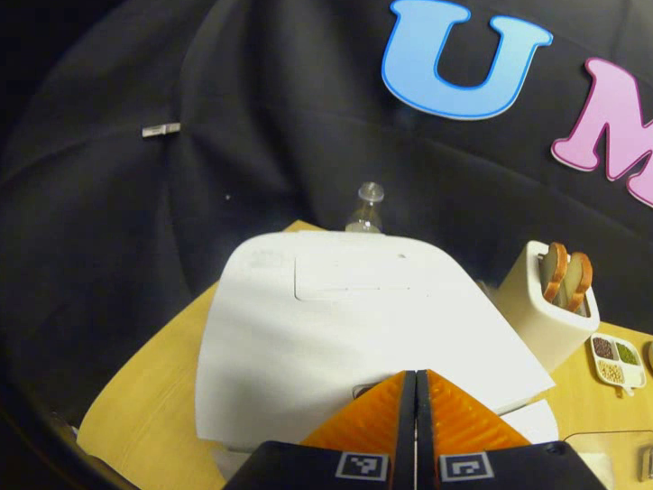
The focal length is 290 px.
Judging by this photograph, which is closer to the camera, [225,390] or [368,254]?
[225,390]

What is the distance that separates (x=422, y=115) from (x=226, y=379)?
549mm

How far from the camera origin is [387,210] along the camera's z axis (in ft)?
1.975

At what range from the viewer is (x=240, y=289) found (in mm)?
233

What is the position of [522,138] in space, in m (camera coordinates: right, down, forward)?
(0.355, -0.241, 0.420)

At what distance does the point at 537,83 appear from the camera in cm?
35.1

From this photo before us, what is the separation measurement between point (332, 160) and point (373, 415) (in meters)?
0.564

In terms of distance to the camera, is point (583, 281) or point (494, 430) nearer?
point (494, 430)

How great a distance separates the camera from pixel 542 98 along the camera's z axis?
36.1 centimetres

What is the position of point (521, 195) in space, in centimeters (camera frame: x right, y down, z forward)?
(38.2, -11.9, 47.2)

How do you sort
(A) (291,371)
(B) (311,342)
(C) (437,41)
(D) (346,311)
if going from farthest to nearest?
1. (C) (437,41)
2. (D) (346,311)
3. (B) (311,342)
4. (A) (291,371)

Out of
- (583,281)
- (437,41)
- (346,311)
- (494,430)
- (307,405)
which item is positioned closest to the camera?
(494,430)

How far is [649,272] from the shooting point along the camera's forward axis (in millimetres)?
369

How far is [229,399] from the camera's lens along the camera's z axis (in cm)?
14.2

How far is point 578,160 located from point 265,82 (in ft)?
2.280

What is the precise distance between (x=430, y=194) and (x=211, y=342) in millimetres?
509

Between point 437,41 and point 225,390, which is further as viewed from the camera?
point 437,41

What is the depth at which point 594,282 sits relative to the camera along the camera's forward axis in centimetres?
46.3

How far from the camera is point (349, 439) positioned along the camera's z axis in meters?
0.082

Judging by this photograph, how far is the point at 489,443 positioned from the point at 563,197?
1.936 ft

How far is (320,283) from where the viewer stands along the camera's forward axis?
9.62 inches

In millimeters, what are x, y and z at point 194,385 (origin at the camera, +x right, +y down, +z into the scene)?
(-191, 199, 310)

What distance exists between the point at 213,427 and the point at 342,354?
0.103 metres
